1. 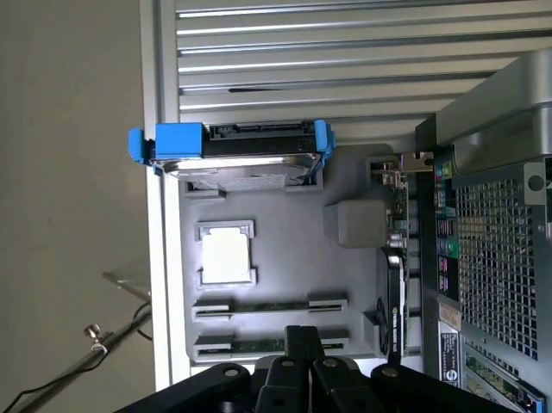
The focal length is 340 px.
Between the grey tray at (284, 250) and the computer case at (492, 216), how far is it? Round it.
Best guess: 18 centimeters.
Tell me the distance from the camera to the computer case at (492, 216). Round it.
It's about 24 centimeters away.
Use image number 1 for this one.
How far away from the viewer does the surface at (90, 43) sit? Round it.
I'd estimate 124 centimeters.
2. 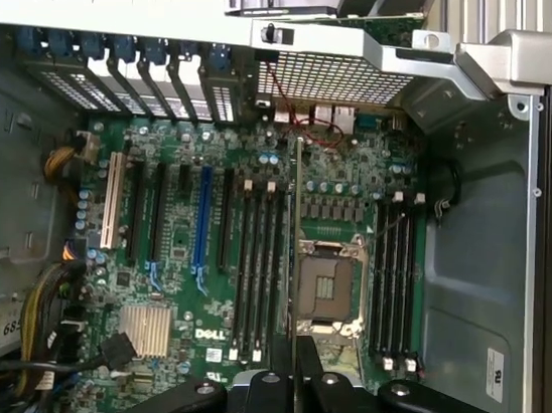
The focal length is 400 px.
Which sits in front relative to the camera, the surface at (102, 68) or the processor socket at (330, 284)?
the surface at (102, 68)
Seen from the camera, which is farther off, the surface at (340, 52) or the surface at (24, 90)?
The farther one is the surface at (24, 90).
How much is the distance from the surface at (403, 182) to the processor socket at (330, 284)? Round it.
Estimated: 12 centimeters.
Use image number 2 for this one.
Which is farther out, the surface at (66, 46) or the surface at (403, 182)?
I'd go with the surface at (403, 182).
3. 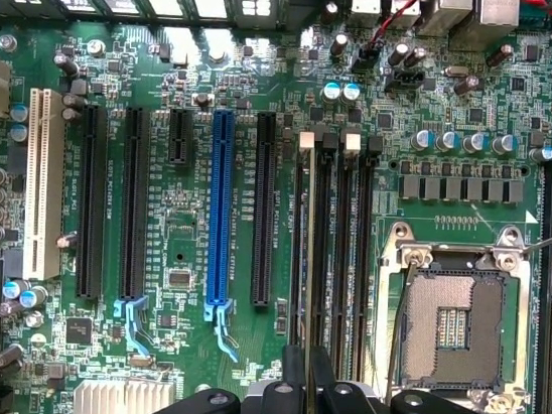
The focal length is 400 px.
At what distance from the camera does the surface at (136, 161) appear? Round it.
The surface at (136, 161) sits about 19 centimeters away.
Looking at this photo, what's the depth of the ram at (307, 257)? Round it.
Its depth is about 19 centimeters.
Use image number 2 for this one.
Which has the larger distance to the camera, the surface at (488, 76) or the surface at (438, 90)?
I'd go with the surface at (438, 90).
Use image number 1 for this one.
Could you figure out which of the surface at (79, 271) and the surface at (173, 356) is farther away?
It would be the surface at (79, 271).
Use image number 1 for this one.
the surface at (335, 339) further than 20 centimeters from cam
yep
